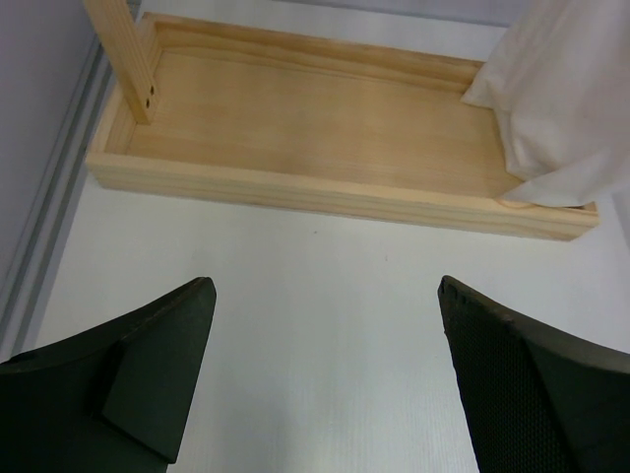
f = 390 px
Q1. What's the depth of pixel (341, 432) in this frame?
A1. Around 36.1 cm

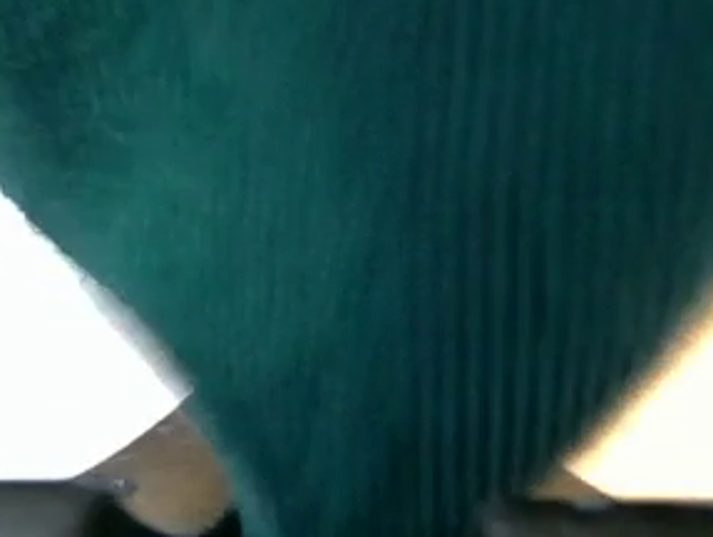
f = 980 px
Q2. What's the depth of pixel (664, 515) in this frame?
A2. Around 3.4 cm

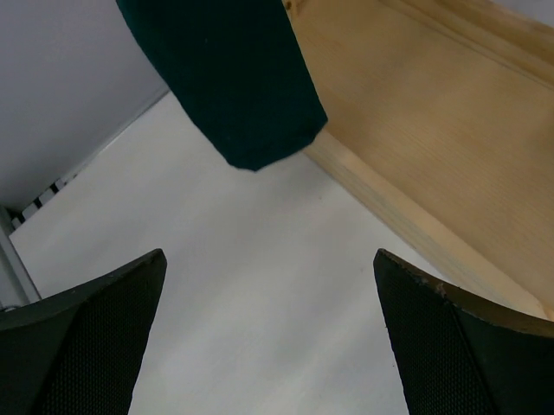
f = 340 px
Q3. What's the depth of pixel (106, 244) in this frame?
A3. Around 39.6 cm

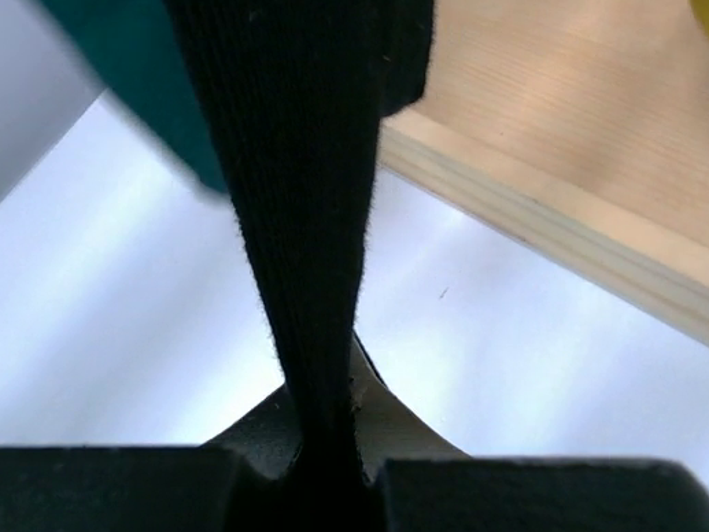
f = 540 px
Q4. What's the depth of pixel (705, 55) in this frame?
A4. Around 30.9 cm

